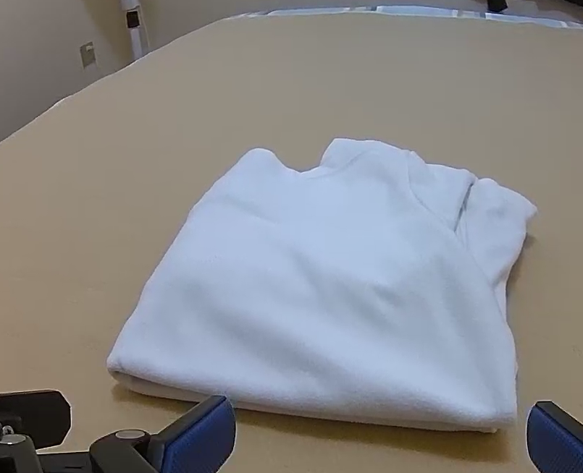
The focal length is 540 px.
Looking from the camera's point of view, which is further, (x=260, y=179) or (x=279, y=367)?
(x=260, y=179)

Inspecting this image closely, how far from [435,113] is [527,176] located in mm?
218

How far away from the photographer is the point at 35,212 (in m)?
0.583

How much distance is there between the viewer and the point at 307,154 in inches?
24.72

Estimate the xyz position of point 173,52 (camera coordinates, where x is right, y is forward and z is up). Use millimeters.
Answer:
(-300, 1255, 448)

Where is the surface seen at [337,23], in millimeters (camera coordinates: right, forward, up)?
(104, 1363, 568)

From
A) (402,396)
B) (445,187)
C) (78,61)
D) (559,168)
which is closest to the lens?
(402,396)

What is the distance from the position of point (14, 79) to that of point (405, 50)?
4.975ft

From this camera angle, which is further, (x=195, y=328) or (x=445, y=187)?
(x=445, y=187)

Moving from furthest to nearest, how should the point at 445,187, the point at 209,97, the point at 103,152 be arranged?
the point at 209,97 > the point at 103,152 > the point at 445,187

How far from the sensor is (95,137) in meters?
0.779

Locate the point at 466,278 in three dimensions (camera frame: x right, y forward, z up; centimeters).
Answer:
(10.2, 30.7, -2.5)

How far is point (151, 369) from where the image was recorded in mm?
312

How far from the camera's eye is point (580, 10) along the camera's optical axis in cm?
170.3

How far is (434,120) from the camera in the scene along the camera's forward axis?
692mm

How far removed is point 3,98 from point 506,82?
1749 millimetres

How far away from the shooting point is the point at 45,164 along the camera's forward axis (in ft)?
2.355

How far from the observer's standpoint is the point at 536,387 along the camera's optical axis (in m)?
0.298

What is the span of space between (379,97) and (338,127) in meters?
0.136

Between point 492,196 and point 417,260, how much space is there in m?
0.133

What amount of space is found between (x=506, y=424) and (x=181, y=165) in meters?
0.493

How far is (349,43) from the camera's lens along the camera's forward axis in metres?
1.138

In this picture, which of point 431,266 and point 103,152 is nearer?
point 431,266
